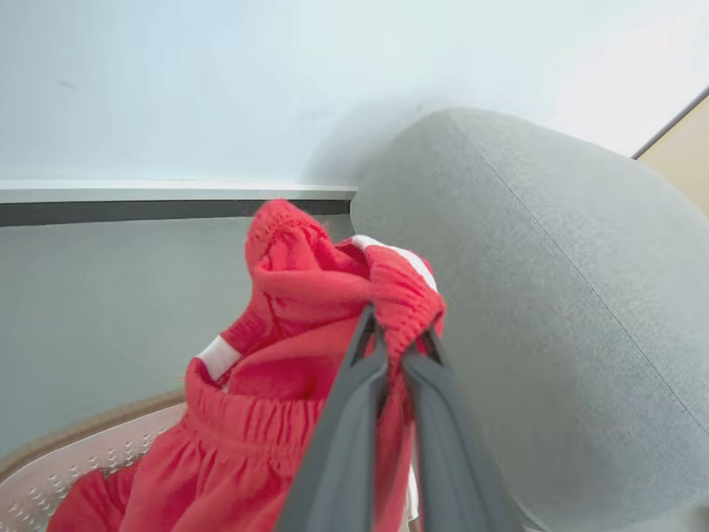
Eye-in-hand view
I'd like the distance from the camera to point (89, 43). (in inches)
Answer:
Approximately 14.4 in
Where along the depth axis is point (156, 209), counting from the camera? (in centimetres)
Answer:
Approximately 55.8 cm
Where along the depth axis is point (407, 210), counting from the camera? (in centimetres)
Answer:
Approximately 49.0 cm
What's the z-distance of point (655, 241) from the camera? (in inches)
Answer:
Approximately 16.5 in
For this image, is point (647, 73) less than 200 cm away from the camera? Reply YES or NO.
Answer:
YES
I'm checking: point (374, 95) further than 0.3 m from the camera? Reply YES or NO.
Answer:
YES
